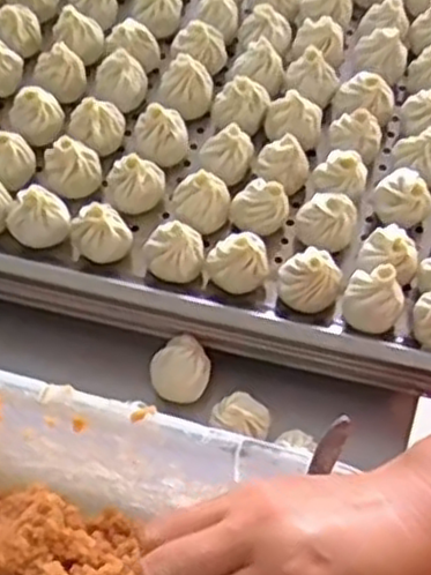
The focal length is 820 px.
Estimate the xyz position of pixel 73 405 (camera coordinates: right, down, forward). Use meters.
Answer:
(-0.071, 0.059, 0.407)

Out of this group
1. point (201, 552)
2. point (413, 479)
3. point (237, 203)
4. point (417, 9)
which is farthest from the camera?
point (417, 9)

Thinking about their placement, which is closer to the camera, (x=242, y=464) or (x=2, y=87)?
(x=242, y=464)

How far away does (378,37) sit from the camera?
2.088ft

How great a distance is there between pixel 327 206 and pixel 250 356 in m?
0.112

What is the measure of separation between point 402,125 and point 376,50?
0.065 m

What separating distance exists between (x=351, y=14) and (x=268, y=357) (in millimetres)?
317

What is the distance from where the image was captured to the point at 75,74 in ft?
2.100

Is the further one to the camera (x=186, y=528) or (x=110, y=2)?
(x=110, y=2)

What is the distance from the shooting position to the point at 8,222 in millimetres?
562

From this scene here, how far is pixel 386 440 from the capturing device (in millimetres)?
555

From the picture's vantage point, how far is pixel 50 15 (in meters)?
0.690

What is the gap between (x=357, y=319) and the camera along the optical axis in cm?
52.3

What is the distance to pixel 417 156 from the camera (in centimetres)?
58.5

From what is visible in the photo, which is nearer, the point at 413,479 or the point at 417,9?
the point at 413,479

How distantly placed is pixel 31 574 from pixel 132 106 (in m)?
0.358

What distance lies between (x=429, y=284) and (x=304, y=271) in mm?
83

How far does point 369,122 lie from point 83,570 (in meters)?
0.357

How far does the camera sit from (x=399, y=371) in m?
0.506

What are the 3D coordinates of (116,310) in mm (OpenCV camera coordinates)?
(-66, 16, 549)

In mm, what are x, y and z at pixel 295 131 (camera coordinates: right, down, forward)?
(57, -111, 608)

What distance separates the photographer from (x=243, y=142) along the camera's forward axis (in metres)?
0.589

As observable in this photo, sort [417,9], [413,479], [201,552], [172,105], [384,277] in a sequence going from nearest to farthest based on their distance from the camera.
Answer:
[201,552]
[413,479]
[384,277]
[172,105]
[417,9]
